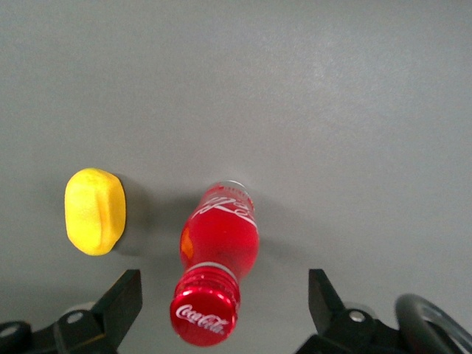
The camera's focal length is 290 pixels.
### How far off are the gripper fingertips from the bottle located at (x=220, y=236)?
24 mm.

